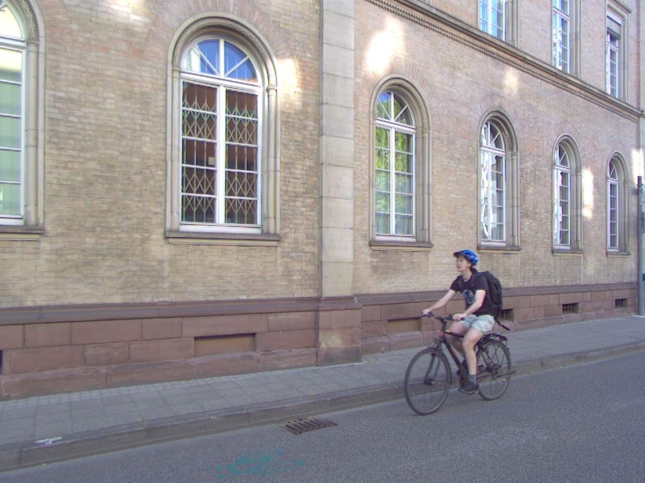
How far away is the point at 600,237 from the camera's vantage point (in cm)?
1322

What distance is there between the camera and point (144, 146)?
19.2 feet

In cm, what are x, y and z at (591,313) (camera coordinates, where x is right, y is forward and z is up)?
(715, 1250, -184)

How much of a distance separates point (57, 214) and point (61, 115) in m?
1.11

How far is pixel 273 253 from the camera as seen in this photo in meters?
6.61

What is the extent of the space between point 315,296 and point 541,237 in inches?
273

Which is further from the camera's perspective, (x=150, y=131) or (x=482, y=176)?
(x=482, y=176)

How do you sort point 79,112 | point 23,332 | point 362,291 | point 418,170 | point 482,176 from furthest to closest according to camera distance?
point 482,176 > point 418,170 > point 362,291 > point 79,112 > point 23,332

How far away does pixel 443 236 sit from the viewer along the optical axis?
9.06m

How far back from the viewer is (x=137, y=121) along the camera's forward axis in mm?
5895

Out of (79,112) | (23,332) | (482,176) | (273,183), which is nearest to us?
(23,332)

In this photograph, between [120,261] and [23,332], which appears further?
[120,261]

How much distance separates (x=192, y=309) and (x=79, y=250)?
1.46 meters

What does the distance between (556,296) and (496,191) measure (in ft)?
9.98

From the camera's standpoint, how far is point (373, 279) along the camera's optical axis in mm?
7920

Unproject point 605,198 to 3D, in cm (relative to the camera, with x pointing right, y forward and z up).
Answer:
(833, 1395, 121)

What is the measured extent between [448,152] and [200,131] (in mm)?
4908

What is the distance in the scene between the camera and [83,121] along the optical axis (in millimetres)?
5587

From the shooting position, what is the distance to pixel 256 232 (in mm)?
6578

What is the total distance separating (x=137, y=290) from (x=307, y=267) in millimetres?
2347

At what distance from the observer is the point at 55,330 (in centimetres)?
527

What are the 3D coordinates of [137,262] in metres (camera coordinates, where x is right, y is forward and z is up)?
(-2.26, 5.78, -0.25)

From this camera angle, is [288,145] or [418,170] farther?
[418,170]
